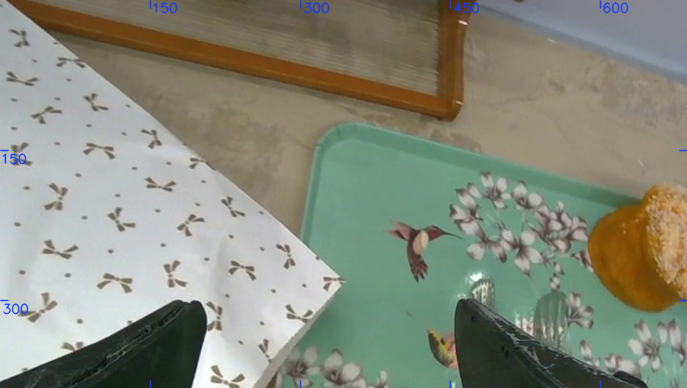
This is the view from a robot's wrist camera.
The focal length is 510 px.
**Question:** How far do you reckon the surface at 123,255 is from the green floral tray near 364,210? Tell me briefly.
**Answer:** Roughly 24.2 centimeters.

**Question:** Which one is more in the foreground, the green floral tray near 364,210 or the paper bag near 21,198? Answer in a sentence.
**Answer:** The nearer one is the paper bag.

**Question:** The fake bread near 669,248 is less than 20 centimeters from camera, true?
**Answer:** nope

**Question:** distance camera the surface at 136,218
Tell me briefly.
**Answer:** Close to 29.8 centimeters.

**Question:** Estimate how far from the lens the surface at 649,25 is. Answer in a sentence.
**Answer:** I'd say 63.1 centimeters.

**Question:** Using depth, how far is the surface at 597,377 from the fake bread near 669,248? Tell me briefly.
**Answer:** Somewhere around 44.5 centimeters.

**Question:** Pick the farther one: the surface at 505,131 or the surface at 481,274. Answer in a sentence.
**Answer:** The farther one is the surface at 505,131.

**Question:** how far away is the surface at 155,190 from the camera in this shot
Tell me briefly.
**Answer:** Approximately 31.3 centimeters.

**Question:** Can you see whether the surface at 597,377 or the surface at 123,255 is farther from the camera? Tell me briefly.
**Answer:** Farther: the surface at 123,255

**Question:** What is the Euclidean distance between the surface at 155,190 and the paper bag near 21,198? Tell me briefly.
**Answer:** Roughly 7.1 centimeters in a straight line.

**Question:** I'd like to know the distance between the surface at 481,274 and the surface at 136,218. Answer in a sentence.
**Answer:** It comes to 32.1 centimeters.

